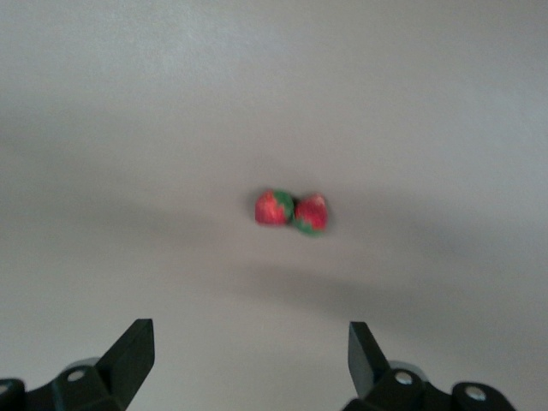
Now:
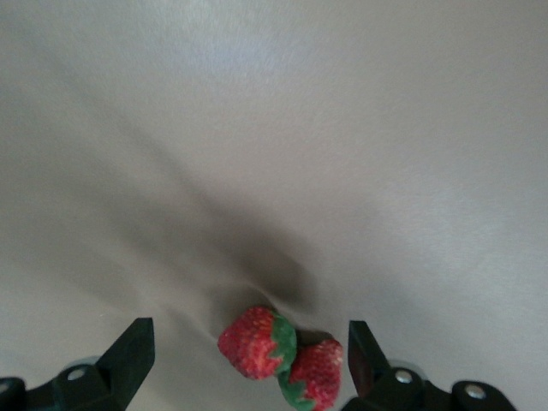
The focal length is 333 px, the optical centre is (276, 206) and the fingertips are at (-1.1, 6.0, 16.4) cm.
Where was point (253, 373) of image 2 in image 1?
[273, 221]
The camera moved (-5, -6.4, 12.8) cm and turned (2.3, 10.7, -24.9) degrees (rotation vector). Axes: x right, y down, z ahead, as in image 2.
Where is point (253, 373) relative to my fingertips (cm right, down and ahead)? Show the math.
In image 1: (273, 221)
Lens distortion: small
Without the rotation = (273, 221) rotated by (-2.3, -10.7, 24.9) degrees = (203, 218)
Parallax in y = 218 - 373 = -155 px
Pixels from centre = 218 - 206 = 12 px
Depth = (focal length * move down - pixels from centre * move ahead) / parallax = (333 * (-6.4) - 12 * 12.8) / (-155) = (-2131.2 - 153.6) / (-155) = -2284.8 / (-155) = 14.7 cm
Right of the camera = (x - centre x) * depth / focal length = (253 - 276) * 14.7 / 333 = -1.0 cm
Down from the camera = (y - centre y) * depth / focal length = (373 - 206) * 14.7 / 333 = 7.4 cm
Offset = (right, down, depth) - fingertips = (-1.0, 7.4, 14.7) - (-1.1, 6.0, 16.4) = (0.1, 1.4, -1.7) cm
Between the fingers? maybe
